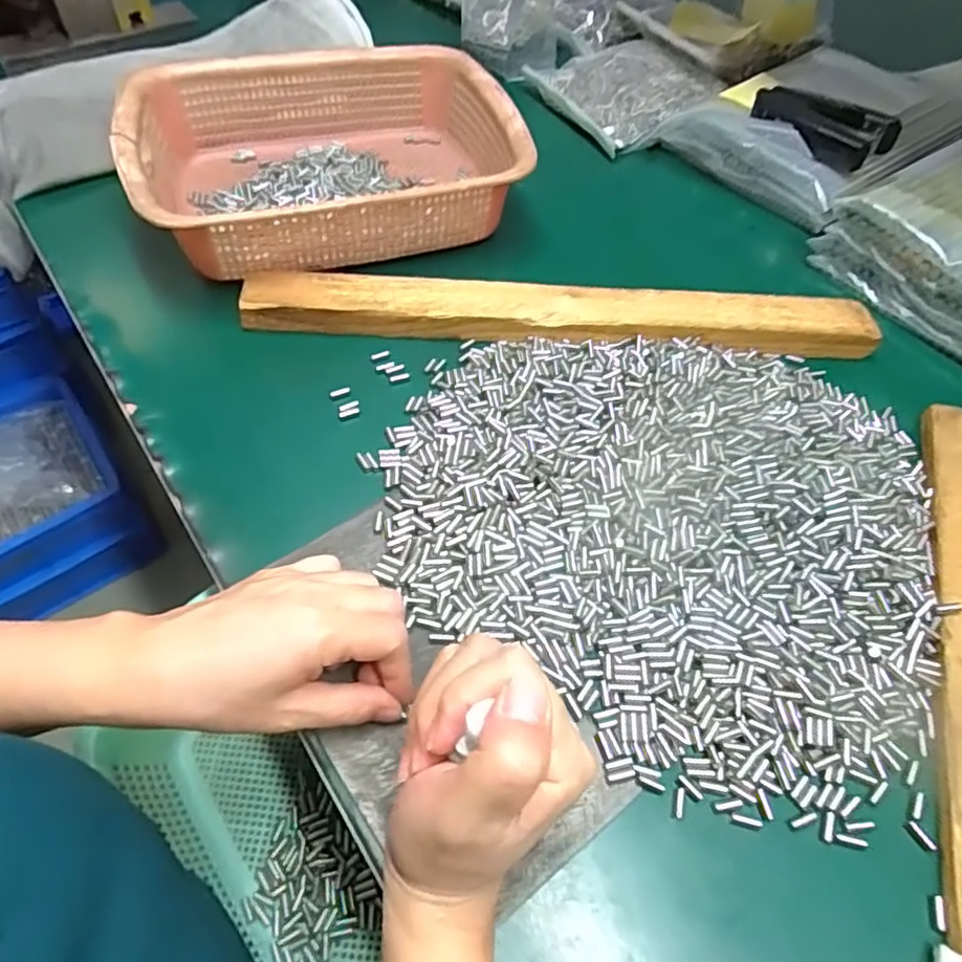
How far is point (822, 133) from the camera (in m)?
0.541
